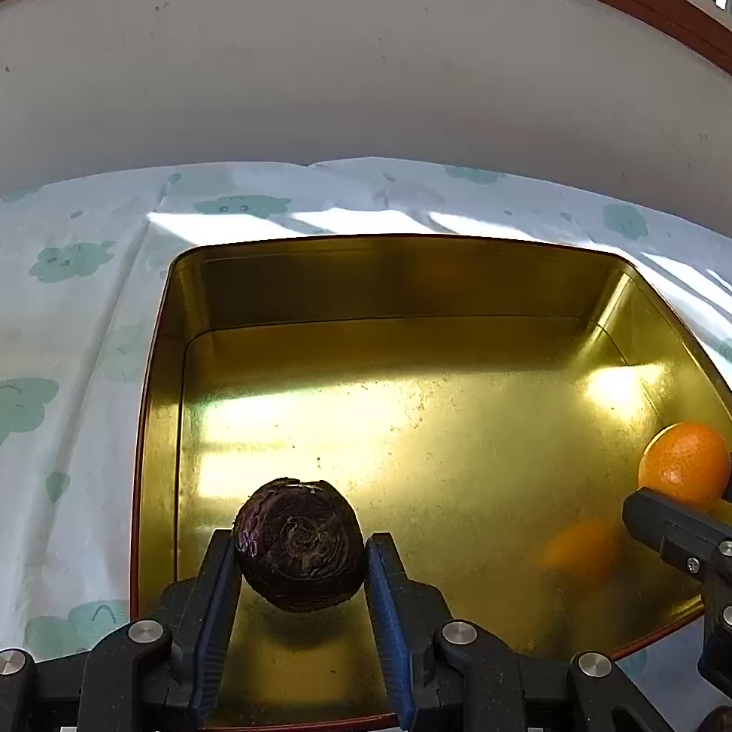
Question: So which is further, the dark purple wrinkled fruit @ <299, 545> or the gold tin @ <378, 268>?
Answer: gold tin

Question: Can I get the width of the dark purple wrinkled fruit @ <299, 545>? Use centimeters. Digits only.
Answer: 3

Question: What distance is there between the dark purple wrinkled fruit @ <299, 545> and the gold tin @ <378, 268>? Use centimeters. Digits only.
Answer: 13

